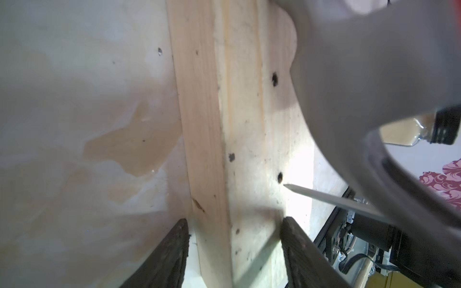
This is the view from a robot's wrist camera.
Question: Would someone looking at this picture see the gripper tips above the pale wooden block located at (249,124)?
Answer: No.

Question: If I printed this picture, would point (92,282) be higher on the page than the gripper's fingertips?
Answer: No.

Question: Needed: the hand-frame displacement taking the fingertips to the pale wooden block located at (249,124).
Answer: It needs 0.7cm right, 6.2cm up and 0.1cm forward.

